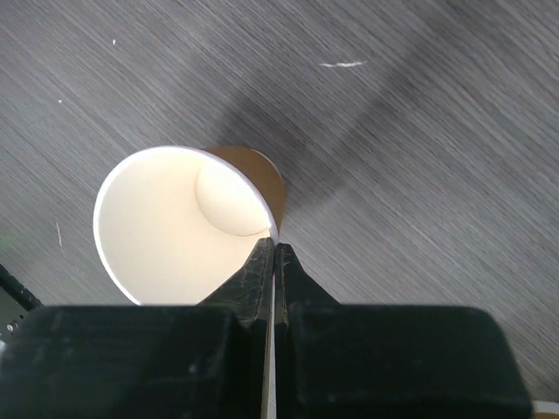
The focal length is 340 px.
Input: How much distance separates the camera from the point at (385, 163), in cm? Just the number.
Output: 20.4
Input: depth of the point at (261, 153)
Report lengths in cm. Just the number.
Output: 22.6
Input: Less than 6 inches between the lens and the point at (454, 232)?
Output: No.
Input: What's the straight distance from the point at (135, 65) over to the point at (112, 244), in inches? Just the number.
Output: 5.4
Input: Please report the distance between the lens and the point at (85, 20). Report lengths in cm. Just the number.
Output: 23.5
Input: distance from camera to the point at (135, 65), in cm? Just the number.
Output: 23.5
